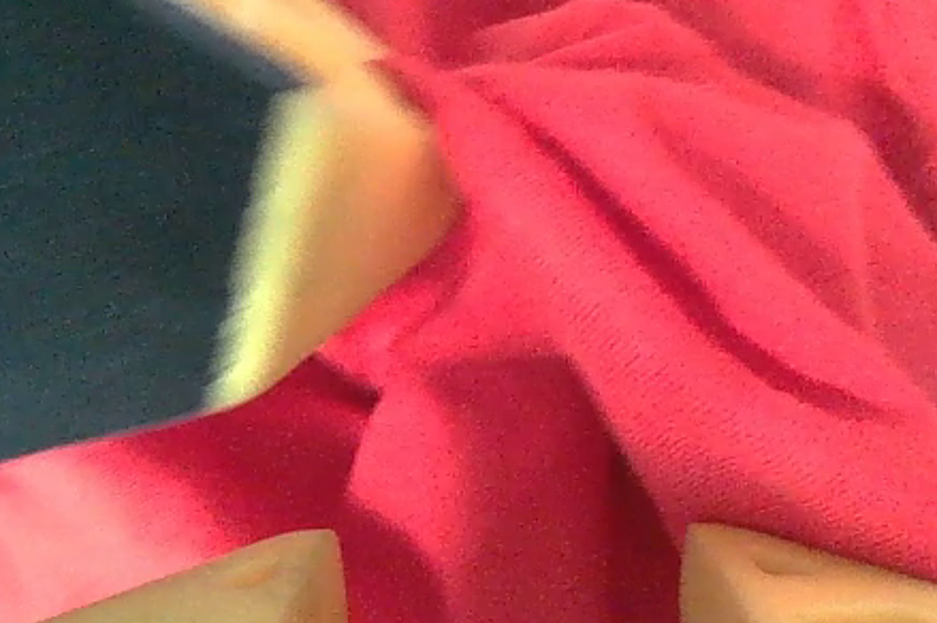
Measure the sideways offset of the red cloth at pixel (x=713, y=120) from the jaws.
Looks like 2.4 centimetres right.
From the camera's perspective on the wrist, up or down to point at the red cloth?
I'd say up.
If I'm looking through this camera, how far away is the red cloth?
Close to 10.0 centimetres.
